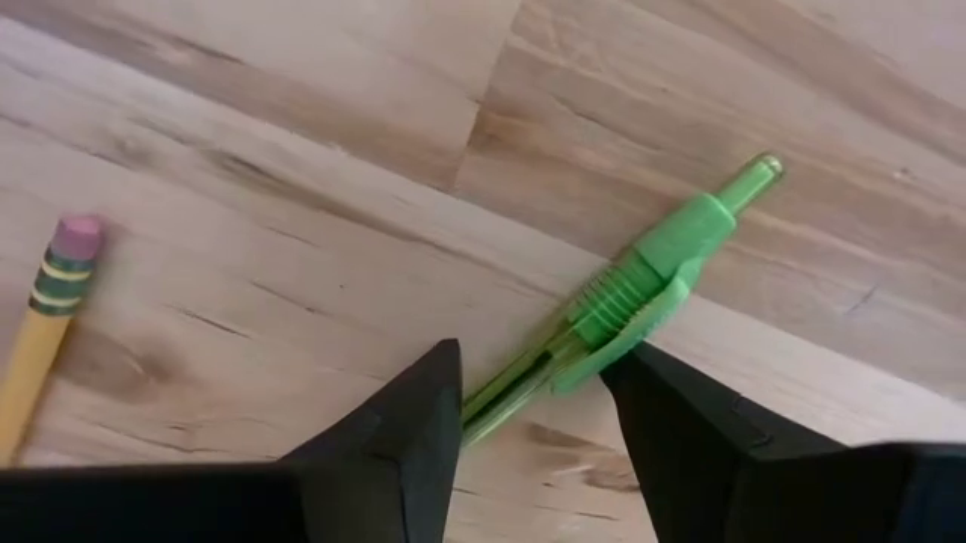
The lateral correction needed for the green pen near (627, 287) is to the right.
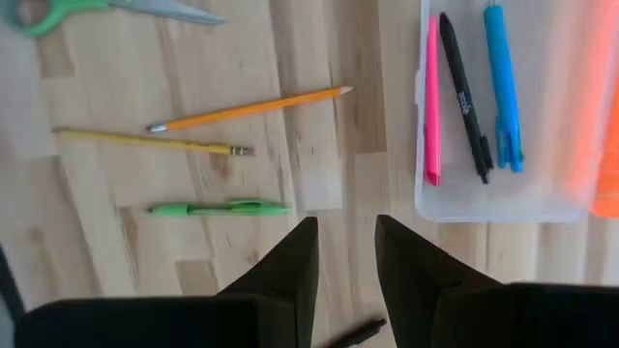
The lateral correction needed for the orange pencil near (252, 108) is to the left.
